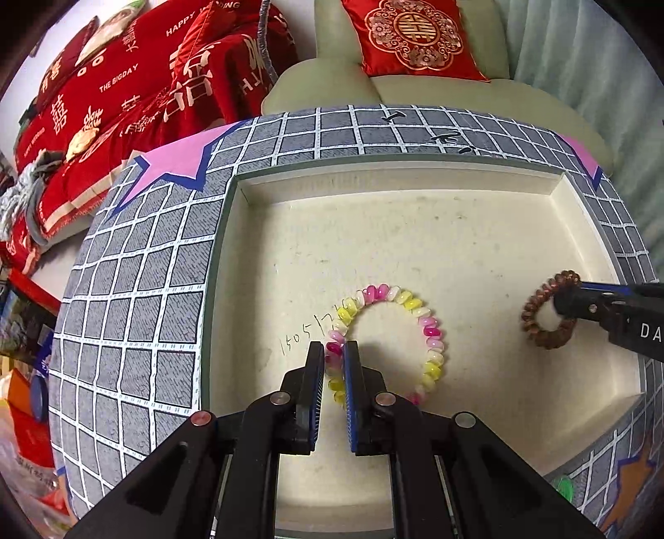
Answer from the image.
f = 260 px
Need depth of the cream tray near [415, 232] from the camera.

163 mm.

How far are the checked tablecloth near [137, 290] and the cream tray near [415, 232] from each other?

221 mm.

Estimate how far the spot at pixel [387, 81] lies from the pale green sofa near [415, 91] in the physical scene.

105 mm.

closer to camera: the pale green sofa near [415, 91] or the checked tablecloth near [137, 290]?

The checked tablecloth.

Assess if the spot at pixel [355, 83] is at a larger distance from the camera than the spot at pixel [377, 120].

Yes.

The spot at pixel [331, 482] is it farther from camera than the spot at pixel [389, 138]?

No.

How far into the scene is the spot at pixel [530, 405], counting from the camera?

107 mm.

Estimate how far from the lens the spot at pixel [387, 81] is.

530 mm.

